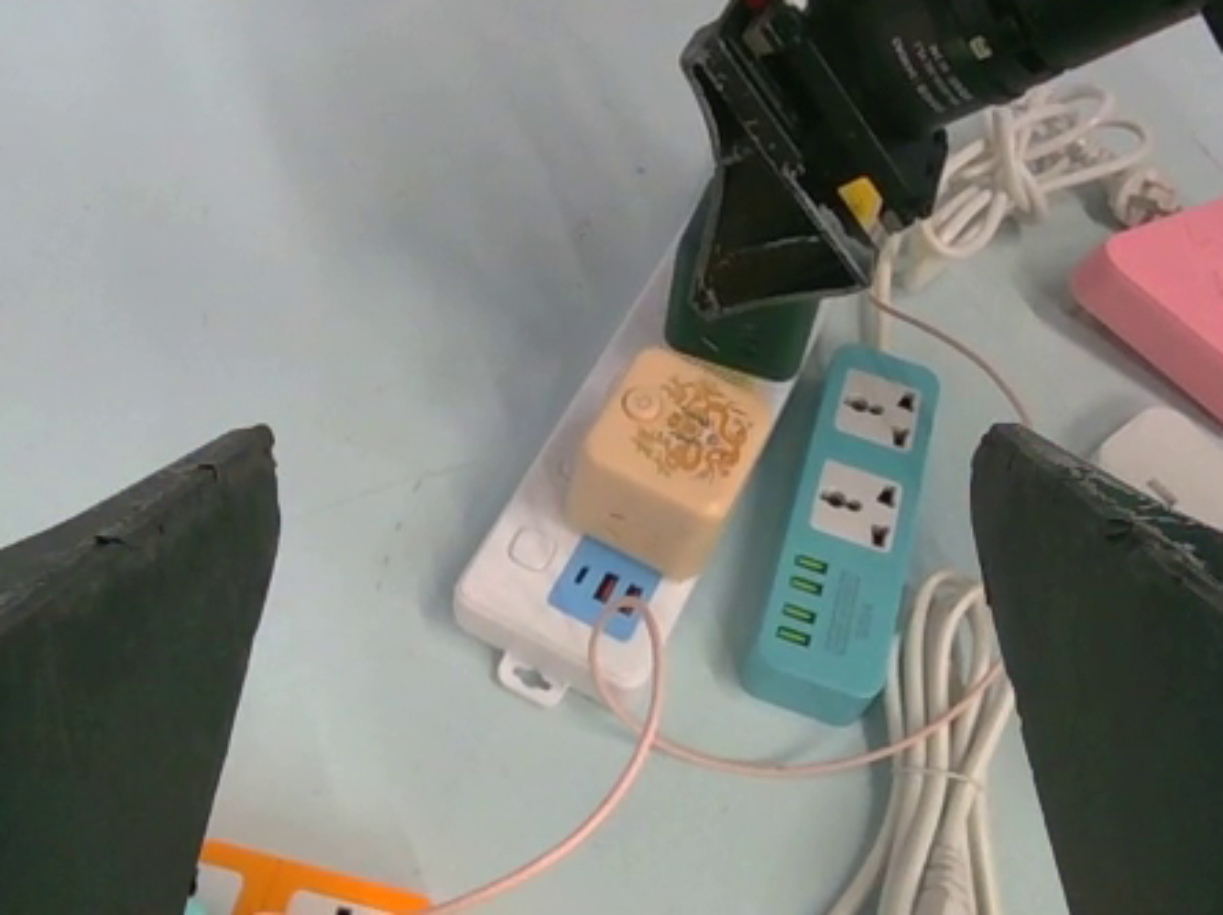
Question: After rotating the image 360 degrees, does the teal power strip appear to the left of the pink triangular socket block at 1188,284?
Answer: Yes

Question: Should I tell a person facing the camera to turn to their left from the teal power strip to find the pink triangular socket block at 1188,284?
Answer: Yes

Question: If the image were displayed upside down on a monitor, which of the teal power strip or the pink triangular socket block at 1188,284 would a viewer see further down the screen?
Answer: The pink triangular socket block

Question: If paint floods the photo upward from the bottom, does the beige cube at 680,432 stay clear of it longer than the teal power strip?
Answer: Yes

